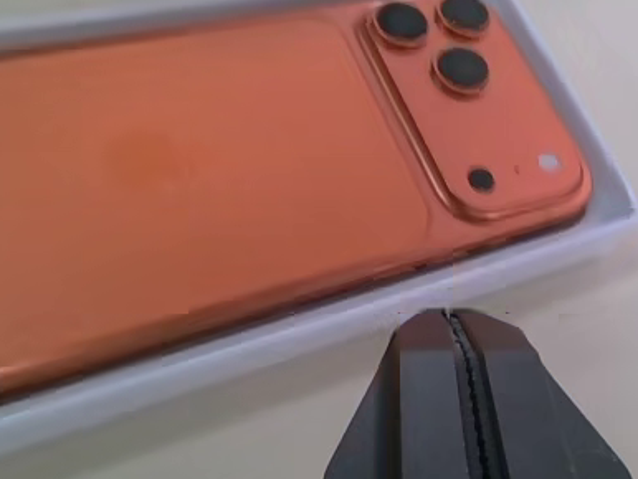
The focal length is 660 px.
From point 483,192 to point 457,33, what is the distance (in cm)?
5.5

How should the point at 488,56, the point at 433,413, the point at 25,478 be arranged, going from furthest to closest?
the point at 488,56 → the point at 25,478 → the point at 433,413

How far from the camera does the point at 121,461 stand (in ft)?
0.465

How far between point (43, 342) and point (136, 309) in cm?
1.9

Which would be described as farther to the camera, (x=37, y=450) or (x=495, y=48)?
(x=495, y=48)

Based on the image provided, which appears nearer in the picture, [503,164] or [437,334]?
[437,334]

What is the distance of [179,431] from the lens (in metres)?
0.145

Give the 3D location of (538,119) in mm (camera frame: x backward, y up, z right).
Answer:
(-185, 35, 63)

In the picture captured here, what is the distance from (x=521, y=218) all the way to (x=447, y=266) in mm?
24

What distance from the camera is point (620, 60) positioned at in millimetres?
225

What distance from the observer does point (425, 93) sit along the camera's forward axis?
185 mm

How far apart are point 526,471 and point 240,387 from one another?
0.100 metres

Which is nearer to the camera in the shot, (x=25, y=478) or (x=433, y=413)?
(x=433, y=413)

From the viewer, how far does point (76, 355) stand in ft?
0.459

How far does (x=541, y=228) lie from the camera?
17.4 cm

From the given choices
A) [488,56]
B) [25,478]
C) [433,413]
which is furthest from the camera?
[488,56]

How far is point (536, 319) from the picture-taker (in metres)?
0.170

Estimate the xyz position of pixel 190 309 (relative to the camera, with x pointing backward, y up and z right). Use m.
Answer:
(-0.147, -0.016, -0.028)

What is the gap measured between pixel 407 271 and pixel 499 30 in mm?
88

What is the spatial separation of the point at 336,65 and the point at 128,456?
0.116m

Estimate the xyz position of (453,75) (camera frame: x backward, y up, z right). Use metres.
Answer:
(-0.186, 0.047, 0.039)

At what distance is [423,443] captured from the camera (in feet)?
0.209

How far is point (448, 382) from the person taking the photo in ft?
0.237
